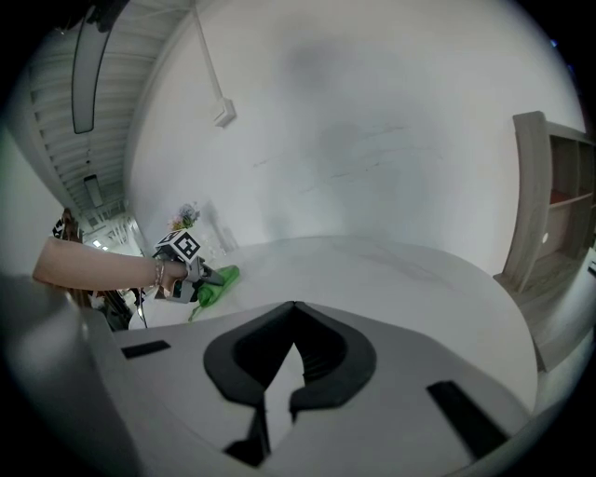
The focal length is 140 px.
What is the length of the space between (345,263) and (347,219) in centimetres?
19.0

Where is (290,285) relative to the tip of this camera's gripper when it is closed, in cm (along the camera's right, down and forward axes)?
(-0.6, 5.9, 19.3)

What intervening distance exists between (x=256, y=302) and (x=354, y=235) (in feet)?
1.182

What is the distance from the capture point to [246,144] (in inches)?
18.34

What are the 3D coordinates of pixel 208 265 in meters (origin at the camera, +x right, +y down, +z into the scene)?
(-0.436, 0.152, 0.626)

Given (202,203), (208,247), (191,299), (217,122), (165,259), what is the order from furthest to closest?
1. (202,203)
2. (208,247)
3. (217,122)
4. (191,299)
5. (165,259)

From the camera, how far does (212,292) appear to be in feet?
1.074

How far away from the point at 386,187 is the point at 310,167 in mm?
241

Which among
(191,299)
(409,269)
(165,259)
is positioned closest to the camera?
(409,269)

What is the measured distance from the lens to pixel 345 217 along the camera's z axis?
44.3cm

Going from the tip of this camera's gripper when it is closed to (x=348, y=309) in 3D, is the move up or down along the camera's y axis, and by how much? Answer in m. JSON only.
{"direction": "down", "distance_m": 0.062}

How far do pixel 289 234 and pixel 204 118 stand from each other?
2.195 ft

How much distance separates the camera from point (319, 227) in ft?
1.619

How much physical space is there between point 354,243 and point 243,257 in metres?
0.423

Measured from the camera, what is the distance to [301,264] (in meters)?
0.364

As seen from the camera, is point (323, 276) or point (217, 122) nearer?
point (323, 276)

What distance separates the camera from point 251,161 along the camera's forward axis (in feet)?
1.599

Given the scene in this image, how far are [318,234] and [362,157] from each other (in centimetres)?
28.7

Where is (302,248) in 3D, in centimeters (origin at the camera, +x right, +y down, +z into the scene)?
(2.0, 4.4, 45.0)

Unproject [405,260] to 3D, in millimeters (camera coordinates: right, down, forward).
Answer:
(213, 50, 231)

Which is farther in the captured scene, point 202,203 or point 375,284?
point 202,203

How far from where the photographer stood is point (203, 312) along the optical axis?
0.295 meters

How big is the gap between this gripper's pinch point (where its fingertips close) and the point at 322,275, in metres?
0.200

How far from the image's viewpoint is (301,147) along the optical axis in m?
0.404

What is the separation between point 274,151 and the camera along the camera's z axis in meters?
0.441

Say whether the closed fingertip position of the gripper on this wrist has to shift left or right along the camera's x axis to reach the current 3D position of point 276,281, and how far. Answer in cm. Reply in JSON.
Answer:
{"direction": "left", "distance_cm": 4.1}

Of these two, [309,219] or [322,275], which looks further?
[309,219]
